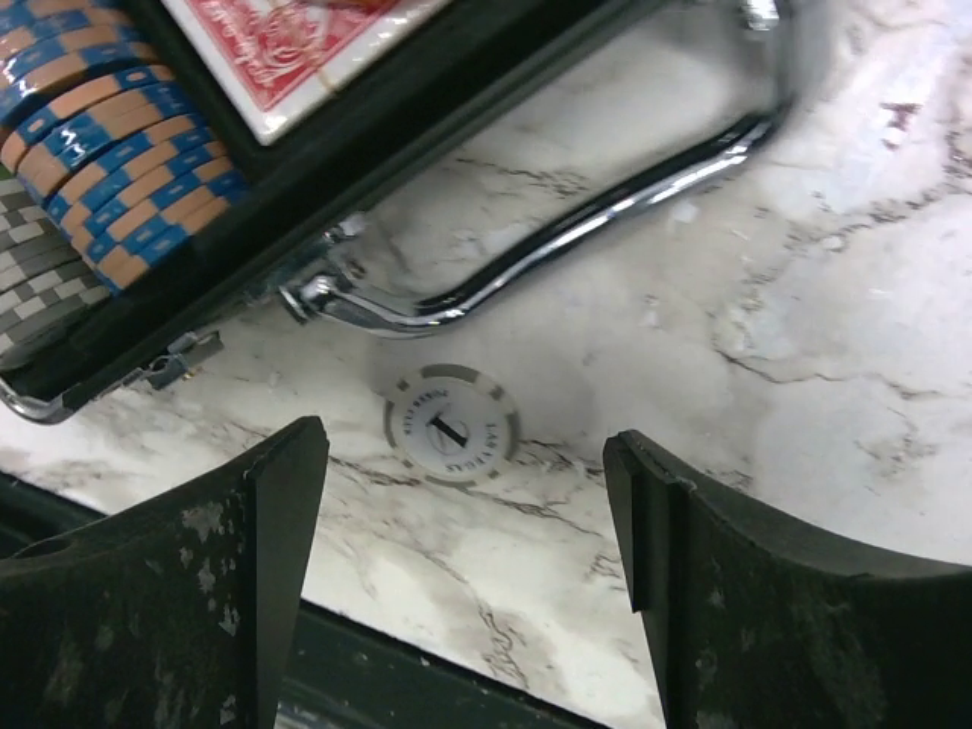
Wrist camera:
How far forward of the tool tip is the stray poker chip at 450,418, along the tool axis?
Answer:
19 mm.
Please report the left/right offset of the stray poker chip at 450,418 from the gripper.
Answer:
Left: 6 mm.
